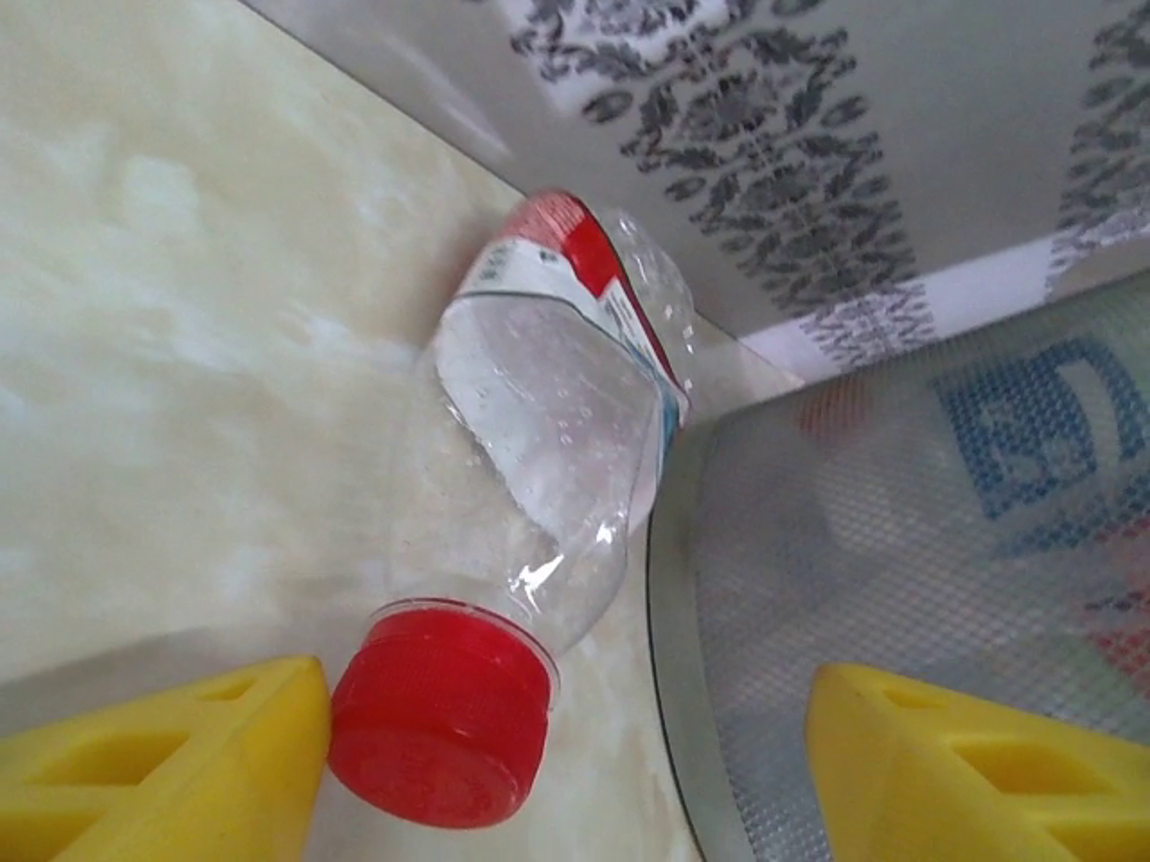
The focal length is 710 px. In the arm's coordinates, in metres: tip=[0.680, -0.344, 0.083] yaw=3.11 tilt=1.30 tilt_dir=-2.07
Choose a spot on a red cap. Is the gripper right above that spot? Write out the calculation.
Red cap: at (441, 701)
Where the gripper would land: (502, 703)
Gap right in the picture ≈ -0.007 m
Gap up in the picture ≈ 0.000 m
Picture right, in the arm's axes = (cos(yaw), sin(yaw)) = (cos(3.11), sin(3.11)) = (-1.000, 0.032)
Picture up, in the arm's axes = (-sin(yaw), cos(yaw)) = (-0.032, -1.000)
Move = gap right × picture right + gap up × picture up = -0.007 × (-1.000, 0.032) + 0.000 × (-0.032, -1.000) = (0.007, 0.000) m
Target = tip + move = (0.680, -0.344) + (0.007, 0.000) = (0.687, -0.344) m
Distance to move = √(0.007² + 0.000²) = 0.007 m
Lined up (within 0.02 m)? 0.007 < 0.02, so yes
